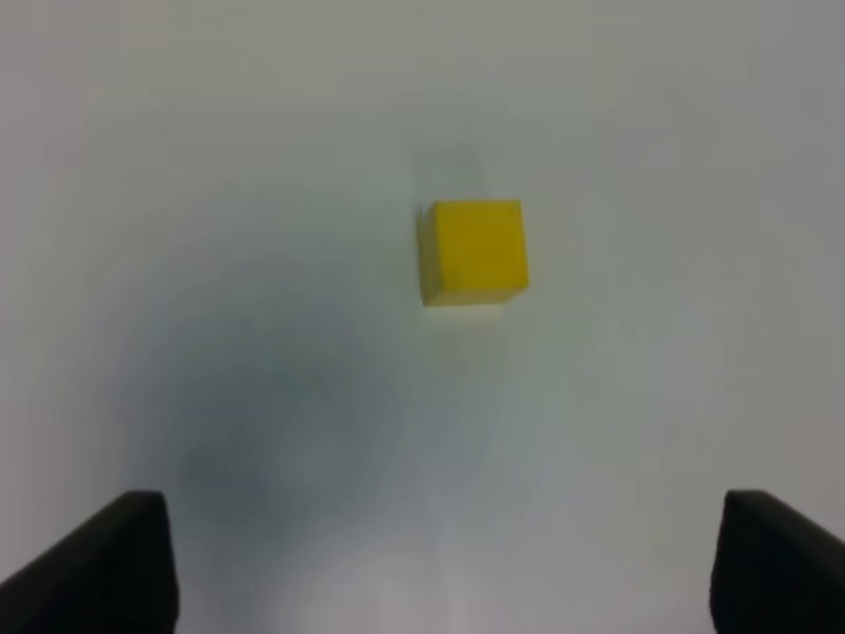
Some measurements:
Would the yellow cube seen at (473, 263) remain out ahead of the end effector after it moves 40 centimetres forward? no
How far do I shift left or right to line up with the yellow cube seen at (473, 263)? Tell me briefly. Should be 1.7 centimetres to the right.
